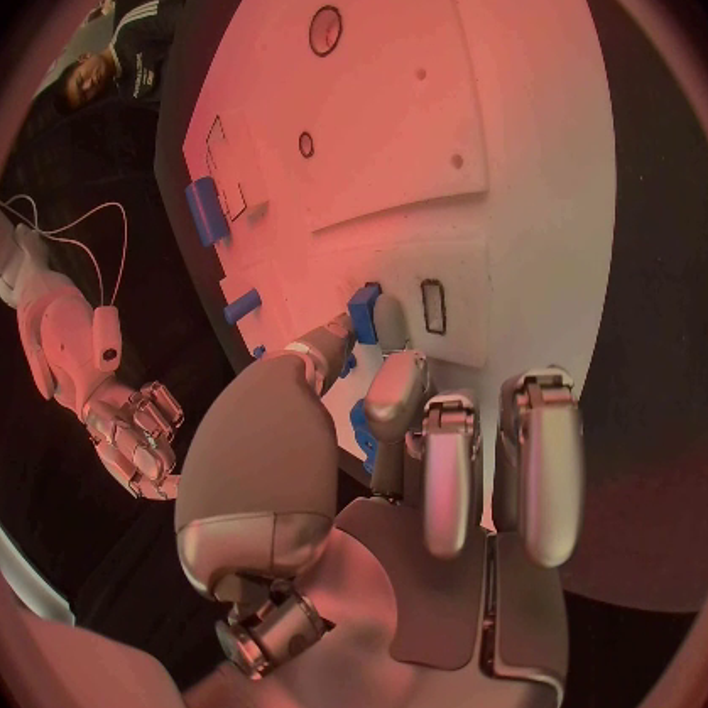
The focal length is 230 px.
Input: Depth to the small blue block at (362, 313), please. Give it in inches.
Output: Around 4.8 in
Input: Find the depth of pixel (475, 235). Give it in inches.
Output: Around 3.4 in
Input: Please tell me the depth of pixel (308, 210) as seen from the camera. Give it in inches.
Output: Around 5.2 in
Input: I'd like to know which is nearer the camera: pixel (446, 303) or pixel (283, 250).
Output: Pixel (446, 303)
